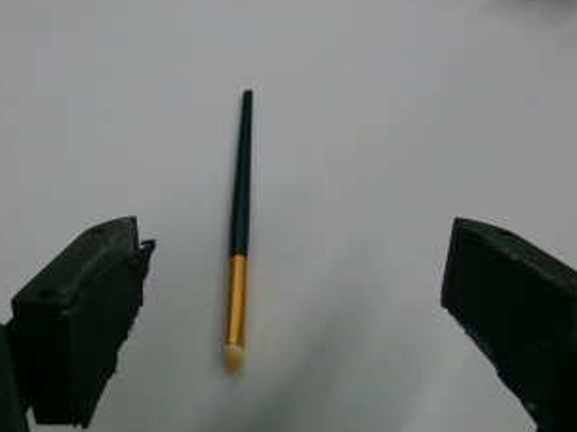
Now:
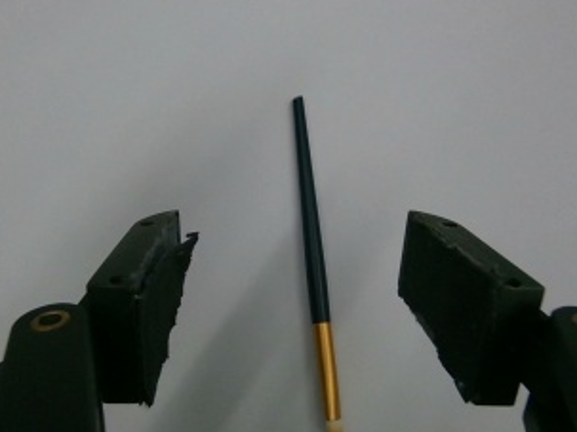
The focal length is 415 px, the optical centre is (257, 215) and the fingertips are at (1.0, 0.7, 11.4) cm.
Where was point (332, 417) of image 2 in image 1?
[232, 341]
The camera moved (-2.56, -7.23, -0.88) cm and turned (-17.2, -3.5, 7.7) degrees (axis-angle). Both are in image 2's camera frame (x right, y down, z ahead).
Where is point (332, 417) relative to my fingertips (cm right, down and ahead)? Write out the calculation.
Match in image 1: (232, 341)
Lens distortion: small
Without the rotation = (232, 341) rotated by (17.2, 3.5, -7.7) degrees = (266, 213)
Disparity in y = 213 − 417 = -204 px
Pixels from centre = 213 − 215 = -2 px
Depth = (focal length × move down − pixels from centre × move ahead) ÷ disparity = (415 × (-7.23) − (-2) × (-0.88)) ÷ (-204) = (-3000.45 − 1.76) ÷ (-204) = -3002.21 ÷ (-204) = 14.7 cm
Right of the camera = (x − centre x) × depth ÷ focal length = (332 − 257) × 14.7 ÷ 415 = 2.7 cm
Down from the camera = (y − centre y) × depth ÷ focal length = (417 − 215) × 14.7 ÷ 415 = 7.2 cm
Offset = (right, down, depth) − fingertips = (2.7, 7.2, 14.7) − (1.0, 0.7, 11.4) = (1.7, 6.5, 3.3) cm
If I closed now, would that point be between the fingertips? no
